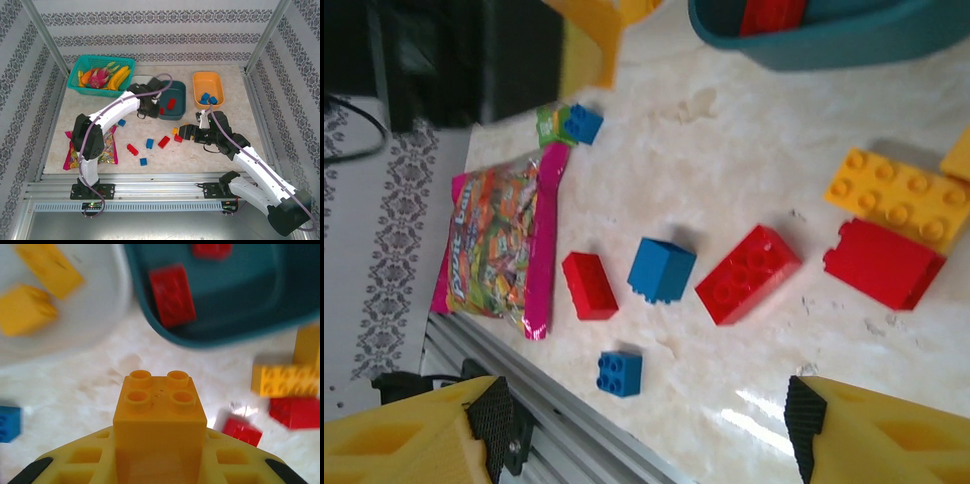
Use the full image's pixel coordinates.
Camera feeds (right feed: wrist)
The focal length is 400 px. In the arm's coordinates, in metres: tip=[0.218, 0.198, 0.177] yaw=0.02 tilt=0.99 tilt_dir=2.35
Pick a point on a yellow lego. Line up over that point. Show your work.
Yellow lego: pixel (894, 197)
Going straight down, the gripper lands at: (877, 356)
Error right in the picture ≈ 0.023 m
Error up in the picture ≈ 0.079 m
Picture right, in the arm's axes = (cos(yaw), sin(yaw)) = (cos(0.02), sin(0.02)) = (1.000, 0.020)
Picture up, in the arm's axes = (-sin(yaw), cos(yaw)) = (-0.020, 1.000)
Move = error right × picture right + error up × picture up = 0.023 × (1.000, 0.020) + 0.079 × (-0.020, 1.000) = (0.021, 0.079) m
New position = tip + move = (0.218, 0.198) + (0.021, 0.079) = (0.239, 0.277) m
Distance to move = √(0.021² + 0.079²) = 0.082 m
Lined up already (within 0.02 m)? 0.082 ≥ 0.02, so no
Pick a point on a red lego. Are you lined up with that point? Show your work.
Red lego: pixel (882, 262)
Going straight down, the gripper lands at: (877, 356)
Error right in the picture ≈ 0.016 m
Error up in the picture ≈ 0.046 m
Picture right, in the arm's axes = (cos(yaw), sin(yaw)) = (cos(0.02), sin(0.02)) = (1.000, 0.020)
Picture up, in the arm's axes = (-sin(yaw), cos(yaw)) = (-0.020, 1.000)
Move = error right × picture right + error up × picture up = 0.016 × (1.000, 0.020) + 0.046 × (-0.020, 1.000) = (0.015, 0.046) m
New position = tip + move = (0.218, 0.198) + (0.015, 0.046) = (0.233, 0.244) m
Distance to move = √(0.015² + 0.046²) = 0.048 m
Lined up (within 0.02 m)? 0.048 ≥ 0.02, so no
